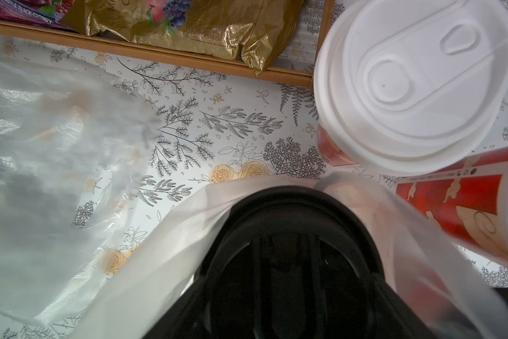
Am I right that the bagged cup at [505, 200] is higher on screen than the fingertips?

Yes.

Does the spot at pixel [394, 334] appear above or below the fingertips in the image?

In the image, the spot at pixel [394, 334] is below the fingertips.

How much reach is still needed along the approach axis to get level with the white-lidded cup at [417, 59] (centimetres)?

4.2 centimetres or so.

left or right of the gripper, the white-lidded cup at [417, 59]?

For the white-lidded cup at [417, 59], it's right.

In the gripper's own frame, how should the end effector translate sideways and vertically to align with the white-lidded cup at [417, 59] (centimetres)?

Move the gripper 5.7 centimetres to the right and 8.5 centimetres up.

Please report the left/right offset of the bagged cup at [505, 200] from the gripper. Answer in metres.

It comes to 0.111 metres to the right.

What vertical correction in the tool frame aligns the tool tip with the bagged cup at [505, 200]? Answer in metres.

The gripper's vertical error to the bagged cup at [505, 200], expressed in its own frame, is 0.025 metres up.

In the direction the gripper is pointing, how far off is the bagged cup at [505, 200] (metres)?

Approximately 0.027 metres.

